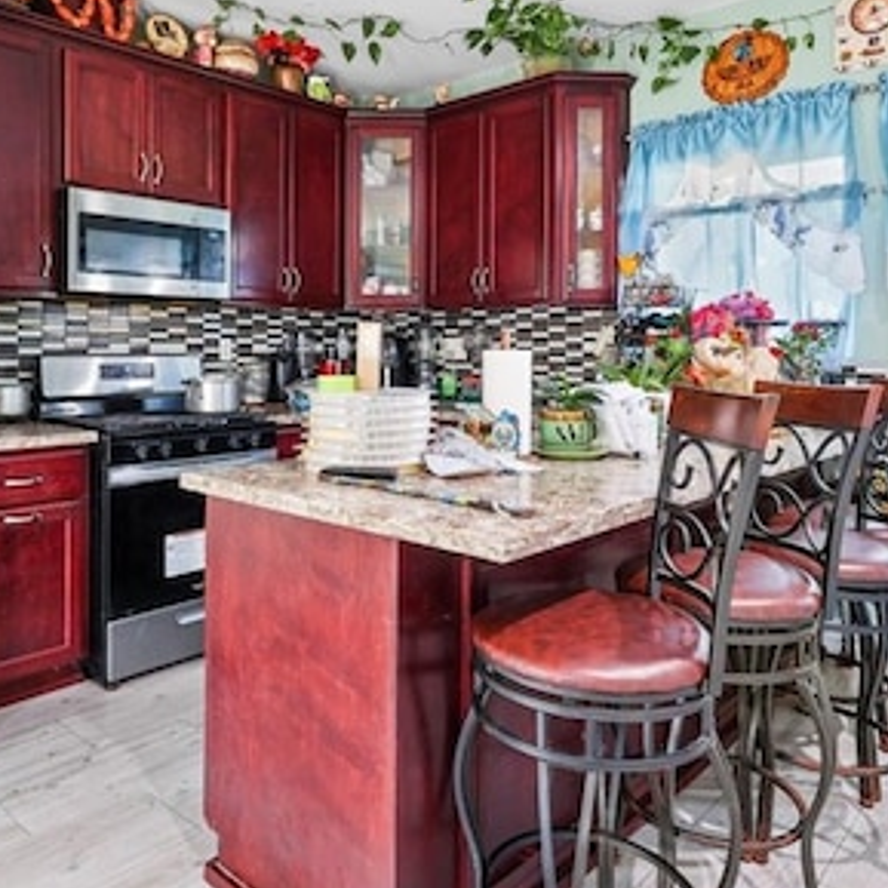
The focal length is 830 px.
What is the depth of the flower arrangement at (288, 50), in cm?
396.9
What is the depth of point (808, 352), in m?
2.885
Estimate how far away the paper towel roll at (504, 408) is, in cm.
200.4
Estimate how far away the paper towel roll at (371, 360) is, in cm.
187.7
